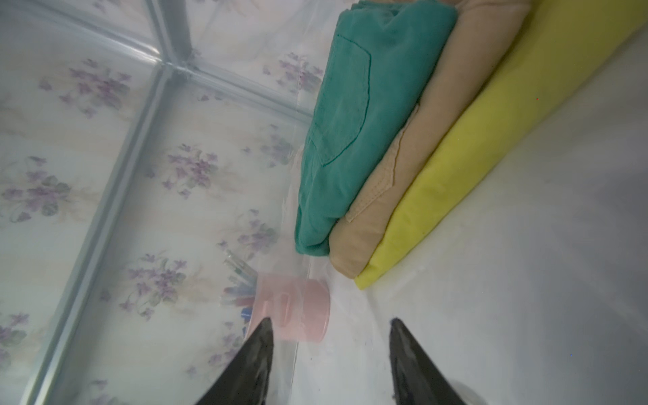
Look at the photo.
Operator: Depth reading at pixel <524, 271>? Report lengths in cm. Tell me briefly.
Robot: It's about 13.0 cm away.
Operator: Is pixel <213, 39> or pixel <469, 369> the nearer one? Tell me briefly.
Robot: Pixel <469, 369> sits closer.
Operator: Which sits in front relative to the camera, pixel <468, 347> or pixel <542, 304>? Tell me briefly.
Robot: pixel <542, 304>
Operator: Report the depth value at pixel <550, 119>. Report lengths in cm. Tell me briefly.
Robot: Close to 13.5 cm.
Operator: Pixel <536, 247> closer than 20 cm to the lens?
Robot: Yes.
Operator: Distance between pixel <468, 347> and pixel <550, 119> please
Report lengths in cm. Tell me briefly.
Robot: Best guess: 14.2 cm.
